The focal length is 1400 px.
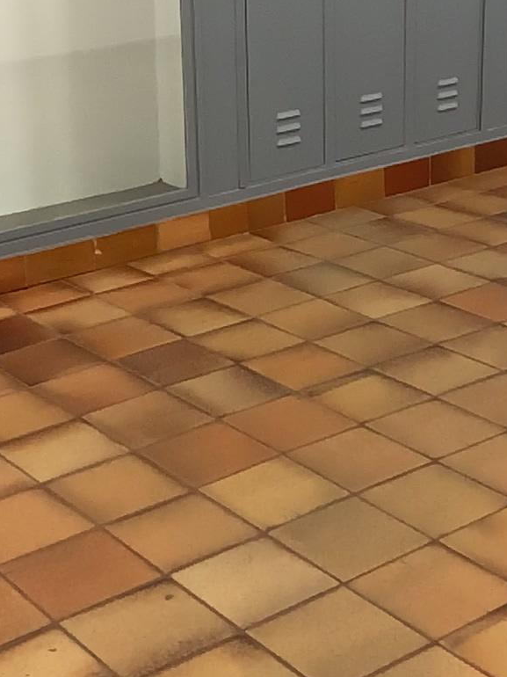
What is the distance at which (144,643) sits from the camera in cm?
262

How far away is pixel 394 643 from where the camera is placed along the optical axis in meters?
2.61

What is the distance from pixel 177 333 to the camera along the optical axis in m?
4.00

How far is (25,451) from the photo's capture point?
3339 mm

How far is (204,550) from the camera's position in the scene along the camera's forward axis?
2923 millimetres

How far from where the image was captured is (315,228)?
4867 mm

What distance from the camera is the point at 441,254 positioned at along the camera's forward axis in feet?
15.1

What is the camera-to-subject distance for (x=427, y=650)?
2.59 metres

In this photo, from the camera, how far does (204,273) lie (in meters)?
4.46
